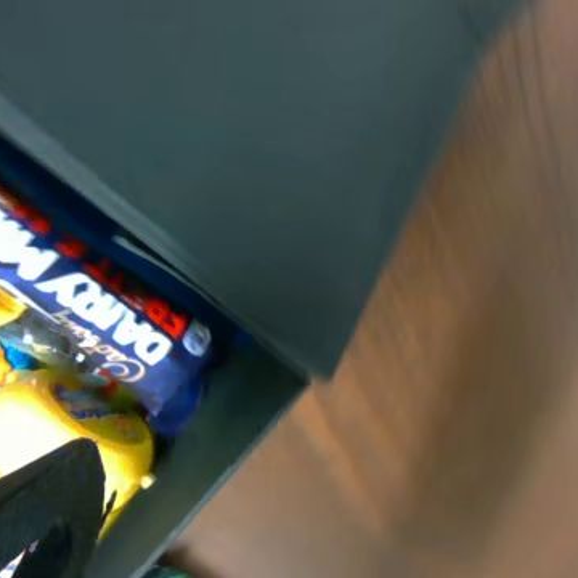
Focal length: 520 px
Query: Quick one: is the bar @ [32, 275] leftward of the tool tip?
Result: Yes
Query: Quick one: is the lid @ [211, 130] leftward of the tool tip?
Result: Yes
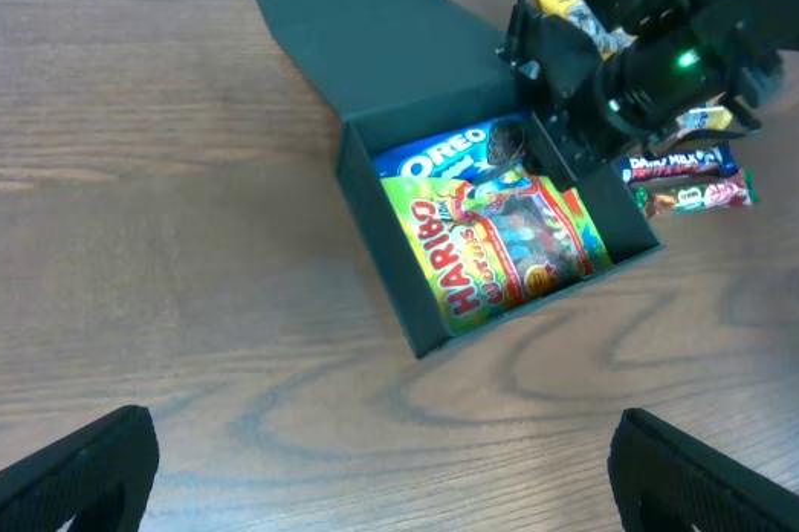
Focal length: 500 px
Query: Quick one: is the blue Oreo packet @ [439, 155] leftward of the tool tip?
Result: No
